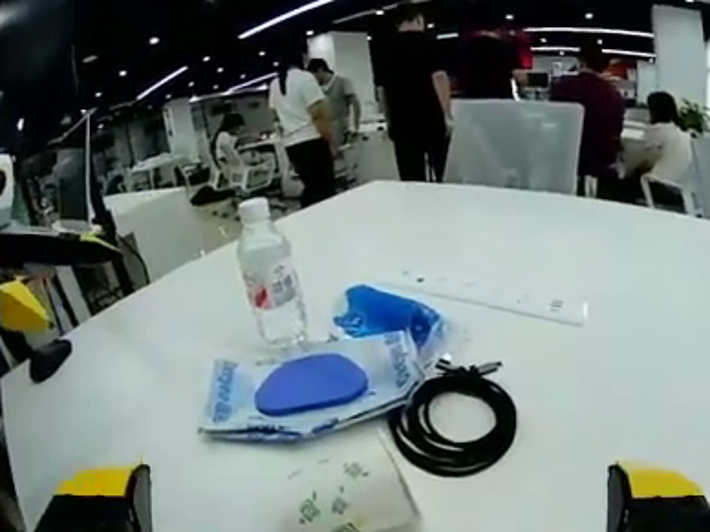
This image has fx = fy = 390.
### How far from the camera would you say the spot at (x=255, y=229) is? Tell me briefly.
About 40.9 centimeters.

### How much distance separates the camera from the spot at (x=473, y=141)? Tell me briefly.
123.3 centimeters or so.

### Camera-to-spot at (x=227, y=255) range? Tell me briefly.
Depth: 84.0 centimeters.

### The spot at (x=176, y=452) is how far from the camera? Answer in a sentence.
It's roughly 32.5 centimeters from the lens.

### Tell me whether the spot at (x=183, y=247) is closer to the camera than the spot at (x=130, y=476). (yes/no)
No

